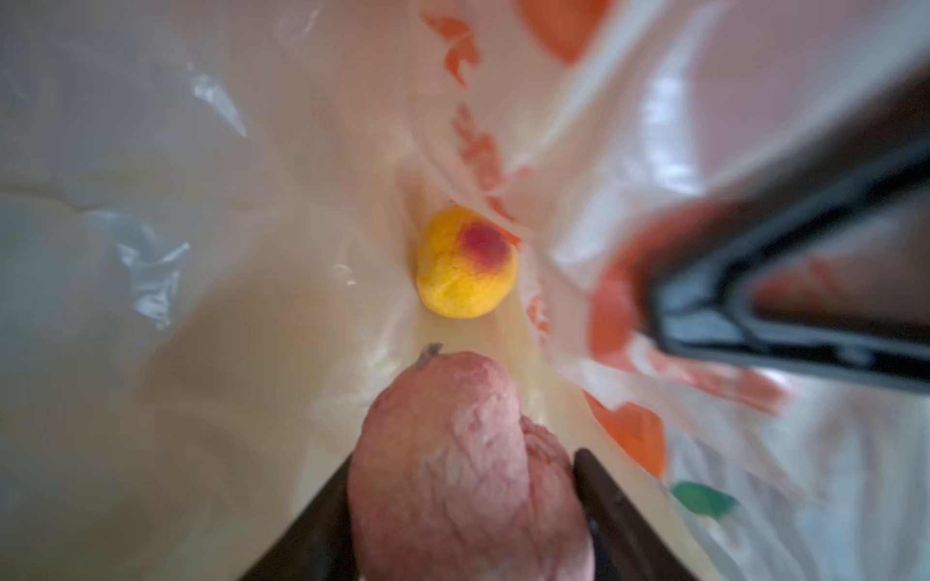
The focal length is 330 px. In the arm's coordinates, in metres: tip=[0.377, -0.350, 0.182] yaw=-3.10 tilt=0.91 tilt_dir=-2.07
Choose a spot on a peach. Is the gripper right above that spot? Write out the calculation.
Peach: pixel (468, 467)
Where the gripper would land: (470, 465)
Error right in the picture ≈ -0.016 m
Error up in the picture ≈ 0.006 m
Picture right, in the arm's axes = (cos(yaw), sin(yaw)) = (cos(-3.10), sin(-3.10)) = (-0.999, -0.042)
Picture up, in the arm's axes = (-sin(yaw), cos(yaw)) = (0.042, -0.999)
Move = error right × picture right + error up × picture up = -0.016 × (-0.999, -0.042) + 0.006 × (0.042, -0.999) = (0.016, -0.005) m
Goal = tip + move = (0.377, -0.350) + (0.016, -0.005) = (0.393, -0.355) m
Distance to move = √(0.016² + (-0.005)²) = 0.017 m
Lined up (within 0.02 m)? 0.017 < 0.02, so yes
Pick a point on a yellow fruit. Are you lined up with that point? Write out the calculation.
Yellow fruit: pixel (465, 266)
Where the gripper would land: (470, 465)
Error right in the picture ≈ 0.044 m
Error up in the picture ≈ 0.085 m
Picture right, in the arm's axes = (cos(yaw), sin(yaw)) = (cos(-3.10), sin(-3.10)) = (-0.999, -0.042)
Picture up, in the arm's axes = (-sin(yaw), cos(yaw)) = (0.042, -0.999)
Move = error right × picture right + error up × picture up = 0.044 × (-0.999, -0.042) + 0.085 × (0.042, -0.999) = (-0.040, -0.087) m
Goal = tip + move = (0.377, -0.350) + (-0.040, -0.087) = (0.337, -0.437) m
Distance to move = √((-0.040)² + (-0.087)²) = 0.096 m
Lined up (within 0.02 m)? 0.096 ≥ 0.02, so no
